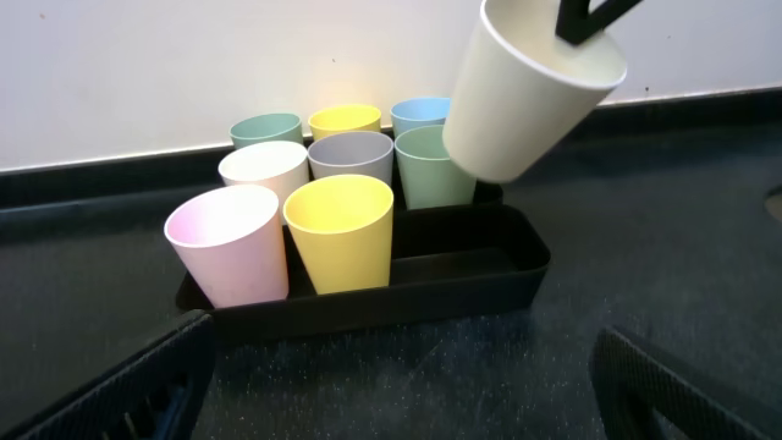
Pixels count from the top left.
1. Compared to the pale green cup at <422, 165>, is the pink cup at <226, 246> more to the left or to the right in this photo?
left
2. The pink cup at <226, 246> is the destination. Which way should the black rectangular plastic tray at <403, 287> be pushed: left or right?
left
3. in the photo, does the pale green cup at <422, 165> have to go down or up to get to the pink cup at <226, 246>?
down
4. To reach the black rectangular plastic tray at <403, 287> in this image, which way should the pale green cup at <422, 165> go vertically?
down
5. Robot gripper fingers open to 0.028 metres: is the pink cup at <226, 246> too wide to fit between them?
Yep
